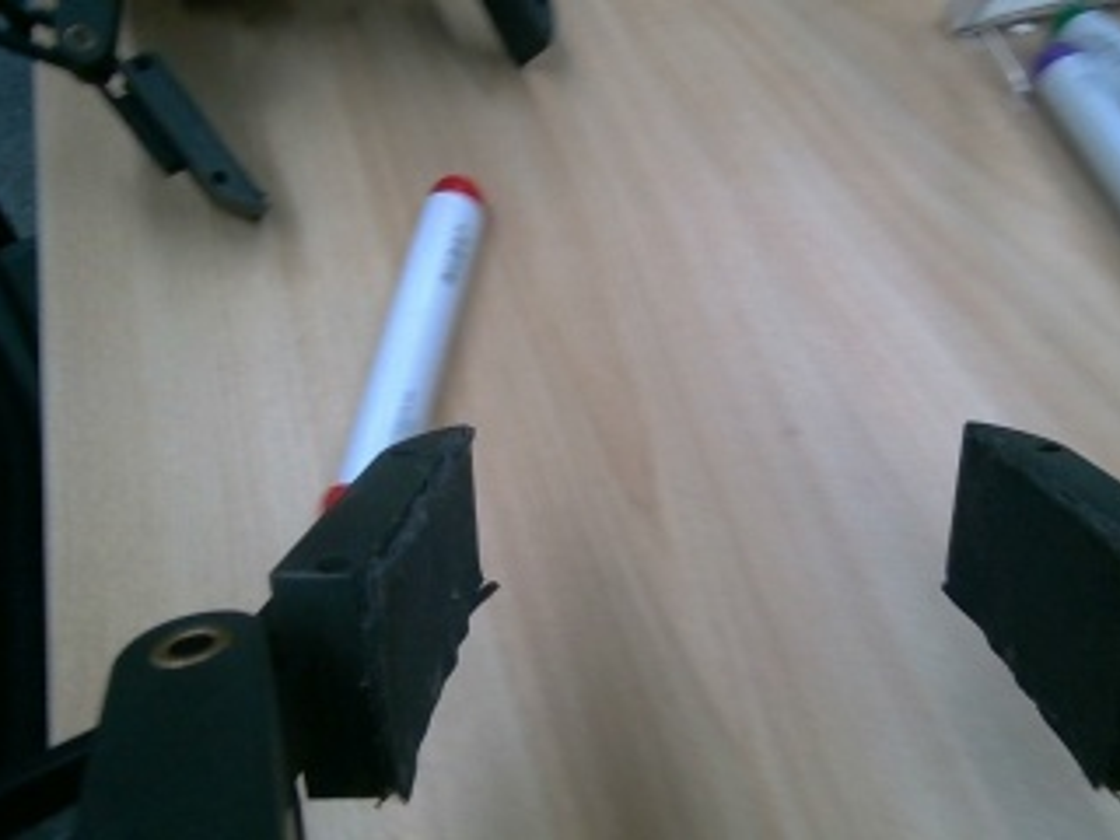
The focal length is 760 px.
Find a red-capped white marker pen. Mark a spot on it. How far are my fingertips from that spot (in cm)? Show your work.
Where the fingertips would meet: pixel (709, 465), depth: about 11.2 cm
Red-capped white marker pen: pixel (397, 411), depth: about 16.1 cm
Forward = object depth - fingertip depth = 16.1 - 11.2 = 4.9 cm
Right of the fingertips: about -6.2 cm
Down from the fingertips: about -0.9 cm
Distance = sqrt(forward^2 + right^2 + down^2) = sqrt(4.9^2 + (-6.2)^2 + (-0.9)^2) = 8.0 cm
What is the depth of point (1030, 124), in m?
0.23
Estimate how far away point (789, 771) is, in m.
0.14
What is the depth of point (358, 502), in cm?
7.8
